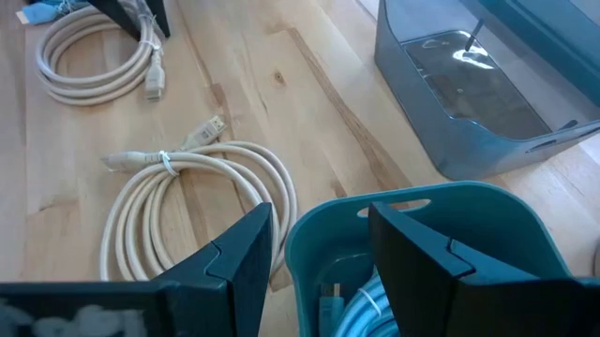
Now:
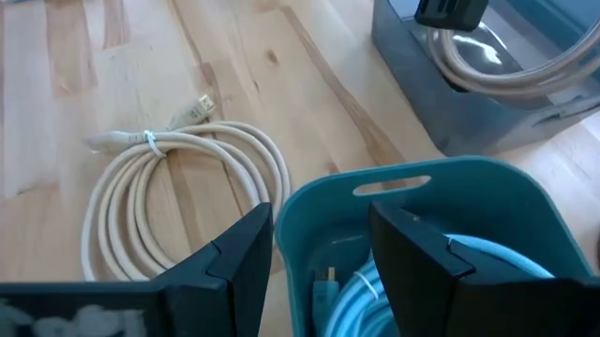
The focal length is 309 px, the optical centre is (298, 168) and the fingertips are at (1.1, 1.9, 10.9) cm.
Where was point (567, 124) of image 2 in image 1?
[564, 147]
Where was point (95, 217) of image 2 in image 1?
[113, 233]
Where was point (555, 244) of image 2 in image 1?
[546, 264]
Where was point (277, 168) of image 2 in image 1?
[284, 187]
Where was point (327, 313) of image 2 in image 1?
[333, 327]
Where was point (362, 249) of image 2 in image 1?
[366, 266]
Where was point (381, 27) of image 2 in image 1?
[382, 49]
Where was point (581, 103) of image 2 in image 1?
[577, 130]
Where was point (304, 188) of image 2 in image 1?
[312, 211]
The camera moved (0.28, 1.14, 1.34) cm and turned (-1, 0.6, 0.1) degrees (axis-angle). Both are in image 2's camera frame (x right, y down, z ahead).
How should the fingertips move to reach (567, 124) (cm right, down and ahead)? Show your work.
In image 1: (564, 147)
Lens distortion: small
With the camera's turn undone = (564, 147) rotated by (1, -0.6, -0.1) degrees = (559, 141)
Parallax in y = 141 - 124 = 17 px
Pixels from centre = 141 - 168 = -27 px
Depth = (focal length · move down - pixels from centre · move ahead) / parallax = (309 · 1.14 - (-27) · 1.34) / 17 = (352.26 - (-36.18)) / 17 = 388.44 / 17 = 22.8 cm
Right of the camera ≈ 20.2 cm
Down from the camera ≈ -3.3 cm
Offset = (right, down, depth) - fingertips = (20.2, -3.3, 22.8) - (1.1, 1.9, 10.9) = (19.1, -5.2, 11.9) cm
Between the fingers? no
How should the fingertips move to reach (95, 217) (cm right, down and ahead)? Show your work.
In image 1: (113, 233)
Lens distortion: small, but there's too little parallax to triangulate reliably
Depth ≈ 24.0 cm
Right of the camera ≈ -16.0 cm
Down from the camera ≈ 3.9 cm
Offset = (right, down, depth) - fingertips = (-16.0, 3.9, 24.0) - (1.1, 1.9, 10.9) = (-17.1, 2.0, 13.1) cm
Between the fingers? no
